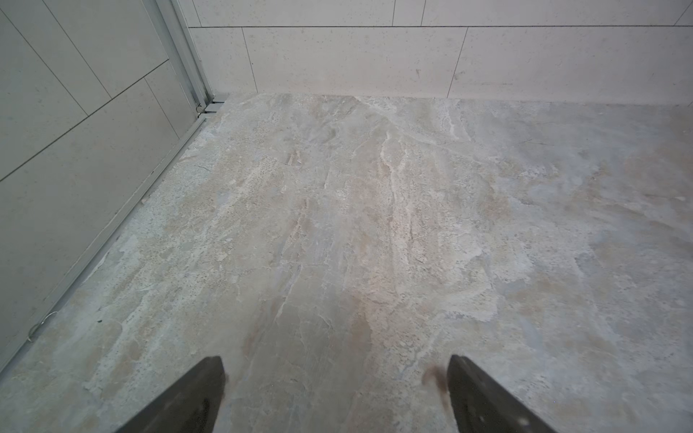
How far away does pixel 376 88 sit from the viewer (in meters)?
0.359

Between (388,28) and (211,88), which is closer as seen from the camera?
(388,28)

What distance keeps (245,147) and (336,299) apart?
0.209 meters

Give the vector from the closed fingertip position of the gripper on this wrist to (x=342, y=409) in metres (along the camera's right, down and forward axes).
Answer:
(0.002, 0.046, 0.040)

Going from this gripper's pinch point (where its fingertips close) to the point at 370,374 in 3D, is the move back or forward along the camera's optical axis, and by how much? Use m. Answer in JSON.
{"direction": "forward", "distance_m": 0.049}

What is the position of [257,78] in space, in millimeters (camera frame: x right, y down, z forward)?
(-125, -212, 372)

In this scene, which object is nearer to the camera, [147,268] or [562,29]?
[147,268]

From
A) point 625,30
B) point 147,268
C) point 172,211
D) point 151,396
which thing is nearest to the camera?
point 151,396

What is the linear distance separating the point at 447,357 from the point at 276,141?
0.863ft

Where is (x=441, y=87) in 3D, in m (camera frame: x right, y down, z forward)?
(0.149, -0.187, 0.350)

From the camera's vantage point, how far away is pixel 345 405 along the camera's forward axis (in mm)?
136

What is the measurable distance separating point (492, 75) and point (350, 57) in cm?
19.7

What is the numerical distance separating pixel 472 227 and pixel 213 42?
41.0cm

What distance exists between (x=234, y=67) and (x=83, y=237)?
0.933 ft

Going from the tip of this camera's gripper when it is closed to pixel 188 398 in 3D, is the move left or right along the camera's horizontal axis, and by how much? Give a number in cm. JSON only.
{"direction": "left", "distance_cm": 4.5}

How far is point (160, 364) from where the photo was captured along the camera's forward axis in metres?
0.151

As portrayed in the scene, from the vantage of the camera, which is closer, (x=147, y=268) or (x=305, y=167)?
(x=147, y=268)

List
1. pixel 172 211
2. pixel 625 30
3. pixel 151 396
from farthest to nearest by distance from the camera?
1. pixel 625 30
2. pixel 172 211
3. pixel 151 396

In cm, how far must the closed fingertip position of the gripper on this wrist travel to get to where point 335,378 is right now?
6.0

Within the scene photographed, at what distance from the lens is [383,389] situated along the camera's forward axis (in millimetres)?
140

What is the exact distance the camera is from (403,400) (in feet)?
0.448

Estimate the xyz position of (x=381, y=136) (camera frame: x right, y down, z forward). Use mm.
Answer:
(51, -99, 288)

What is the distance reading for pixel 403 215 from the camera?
21.3 centimetres

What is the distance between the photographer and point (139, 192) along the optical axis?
26.0 centimetres

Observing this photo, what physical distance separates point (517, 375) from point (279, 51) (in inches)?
16.50

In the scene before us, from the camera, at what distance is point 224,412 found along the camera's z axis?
0.446 feet

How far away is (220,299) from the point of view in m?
0.175
